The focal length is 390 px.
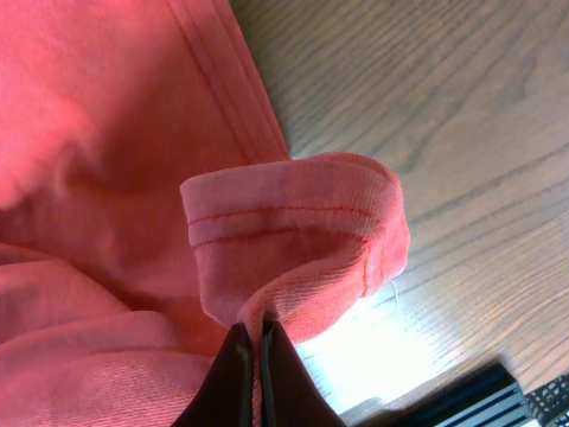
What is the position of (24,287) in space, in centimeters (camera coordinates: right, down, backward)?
(-14.5, 4.1, -20.2)

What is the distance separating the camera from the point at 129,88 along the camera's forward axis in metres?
0.188

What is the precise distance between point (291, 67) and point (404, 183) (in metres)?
0.102

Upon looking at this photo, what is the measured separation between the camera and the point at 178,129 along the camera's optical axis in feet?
0.662

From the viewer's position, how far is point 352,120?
220mm

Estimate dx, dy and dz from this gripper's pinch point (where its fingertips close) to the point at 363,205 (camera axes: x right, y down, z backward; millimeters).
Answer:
(32, -37, -26)

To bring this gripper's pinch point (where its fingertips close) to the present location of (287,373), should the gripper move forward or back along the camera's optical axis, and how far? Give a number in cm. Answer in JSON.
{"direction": "back", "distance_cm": 2.7}

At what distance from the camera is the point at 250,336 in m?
0.085

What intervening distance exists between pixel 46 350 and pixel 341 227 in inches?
6.86

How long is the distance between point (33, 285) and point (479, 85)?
27.6 cm

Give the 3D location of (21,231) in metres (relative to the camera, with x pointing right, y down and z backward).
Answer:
(-0.147, 0.010, -0.203)

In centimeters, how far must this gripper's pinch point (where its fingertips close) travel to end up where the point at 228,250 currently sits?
4.3

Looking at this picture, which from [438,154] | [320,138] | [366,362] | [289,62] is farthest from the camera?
[366,362]

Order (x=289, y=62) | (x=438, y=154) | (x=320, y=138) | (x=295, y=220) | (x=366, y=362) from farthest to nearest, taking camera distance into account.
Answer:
(x=366, y=362) → (x=438, y=154) → (x=320, y=138) → (x=289, y=62) → (x=295, y=220)

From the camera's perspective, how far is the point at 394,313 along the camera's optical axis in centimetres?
29.0

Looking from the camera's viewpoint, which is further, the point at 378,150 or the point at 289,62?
the point at 378,150

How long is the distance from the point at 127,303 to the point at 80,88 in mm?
125

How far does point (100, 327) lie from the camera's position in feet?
0.655

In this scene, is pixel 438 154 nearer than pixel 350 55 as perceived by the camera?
No

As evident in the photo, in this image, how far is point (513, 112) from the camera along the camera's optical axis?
241 millimetres

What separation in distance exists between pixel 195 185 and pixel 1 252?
0.473ft

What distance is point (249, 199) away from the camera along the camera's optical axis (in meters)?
0.128

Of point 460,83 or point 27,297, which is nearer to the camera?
point 27,297

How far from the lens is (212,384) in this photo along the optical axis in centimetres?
6.3

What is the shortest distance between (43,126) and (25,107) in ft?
0.038

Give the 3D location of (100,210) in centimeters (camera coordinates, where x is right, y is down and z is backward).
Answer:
(-10.3, -0.2, -20.7)

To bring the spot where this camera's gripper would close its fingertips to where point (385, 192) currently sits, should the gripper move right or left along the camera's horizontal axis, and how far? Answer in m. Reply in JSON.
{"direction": "right", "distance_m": 0.039}
